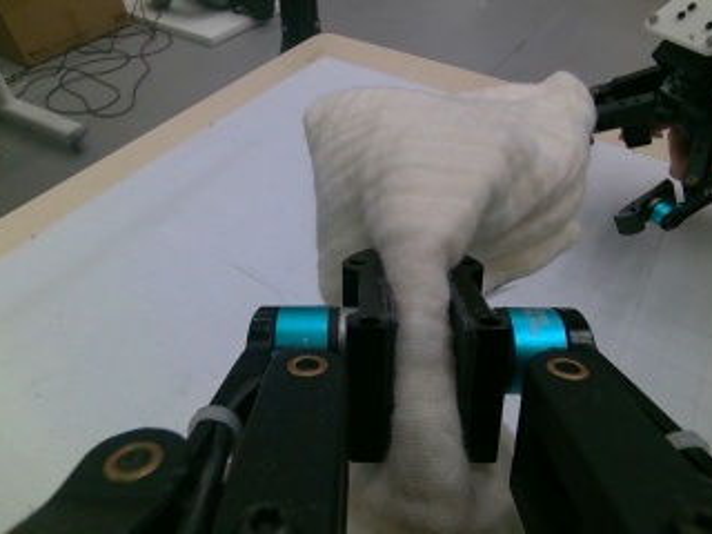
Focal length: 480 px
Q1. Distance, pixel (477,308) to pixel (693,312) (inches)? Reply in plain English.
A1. The vector from pixel (477,308) to pixel (693,312) has a length of 13.4 in.

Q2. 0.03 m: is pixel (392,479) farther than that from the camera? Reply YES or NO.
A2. YES

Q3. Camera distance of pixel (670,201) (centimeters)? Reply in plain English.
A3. In camera coordinates, pixel (670,201) has a depth of 31.0 cm.

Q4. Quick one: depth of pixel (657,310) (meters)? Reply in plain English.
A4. In this image, the depth of pixel (657,310) is roughly 0.343 m.

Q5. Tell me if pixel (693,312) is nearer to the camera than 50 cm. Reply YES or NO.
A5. YES

